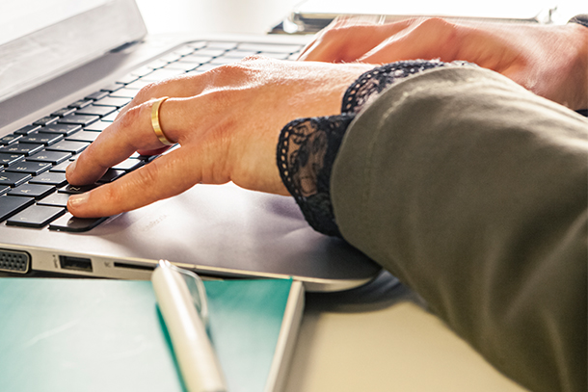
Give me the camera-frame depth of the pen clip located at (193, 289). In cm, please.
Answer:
46.0 cm
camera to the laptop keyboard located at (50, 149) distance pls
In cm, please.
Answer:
63.0 cm
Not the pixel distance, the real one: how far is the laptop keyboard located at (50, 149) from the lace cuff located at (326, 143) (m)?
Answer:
0.193 m
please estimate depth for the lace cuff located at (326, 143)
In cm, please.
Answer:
48.3 cm
